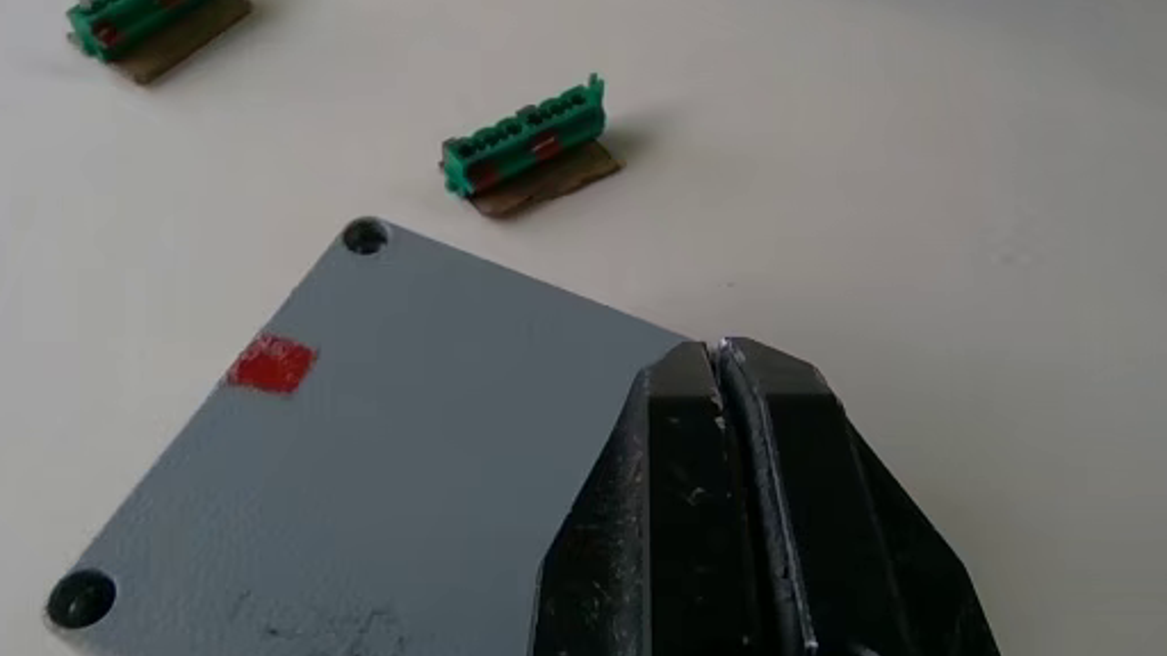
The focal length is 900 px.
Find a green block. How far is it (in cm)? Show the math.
Position in the image: (493, 156)
Edges: (445, 174), (603, 103)
Apparent size = sqrt((603 - 445)**2 + (174 - 103)**2) = 173 px
Actual size ~ 4.6 cm
Depth = focal length * actual size / apparent size = 900 * 4.6 / 173 = 23.9 cm
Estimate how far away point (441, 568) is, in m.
0.115
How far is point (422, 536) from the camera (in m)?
0.118
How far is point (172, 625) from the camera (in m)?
0.109
